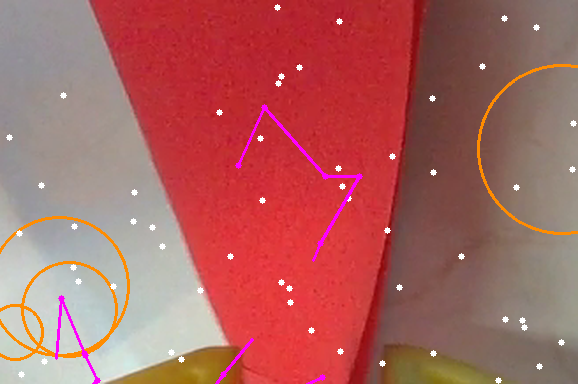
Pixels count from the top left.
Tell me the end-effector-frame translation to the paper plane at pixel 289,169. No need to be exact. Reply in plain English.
0 cm to the left, 1 cm up and 4 cm forward to reach the paper plane at pixel 289,169.
